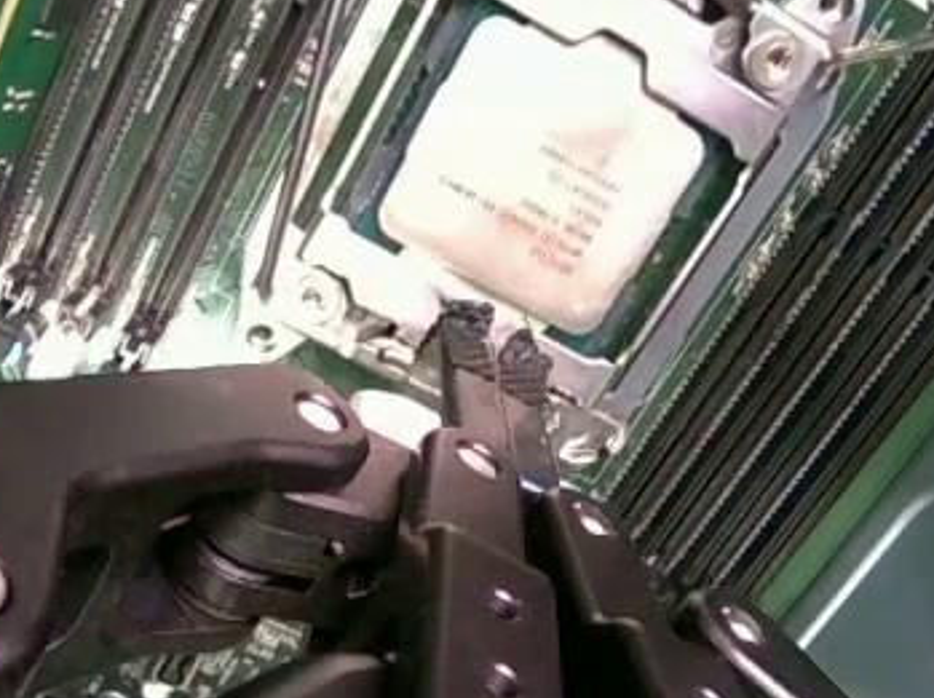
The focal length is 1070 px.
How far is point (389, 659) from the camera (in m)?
0.091
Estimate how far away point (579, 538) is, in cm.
12.4
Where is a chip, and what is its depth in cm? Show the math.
Pixel: (544, 175)
Edge pixels: (478, 287), (616, 46)
Apparent span = √((616 − 478)² + (287 − 46)²) = 278 px
True span ≈ 4.3 cm
Depth = focal length × true span / apparent span = 1070 × 4.3 / 278 = 16.6 cm
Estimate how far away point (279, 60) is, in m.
0.170
